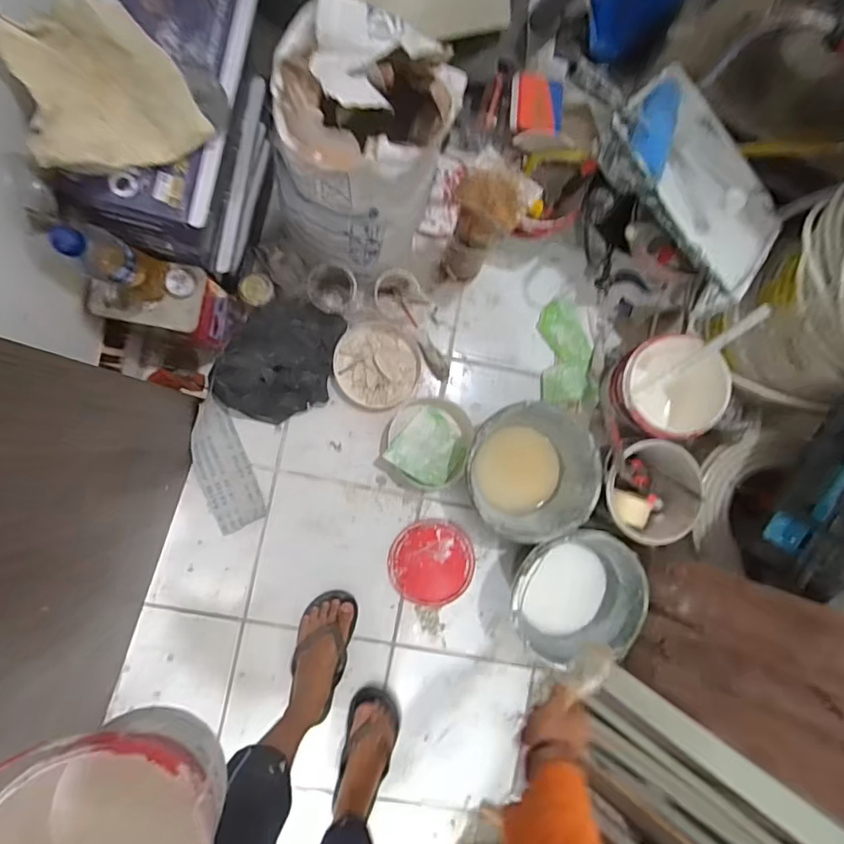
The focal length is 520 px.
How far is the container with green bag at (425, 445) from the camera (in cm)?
104.8
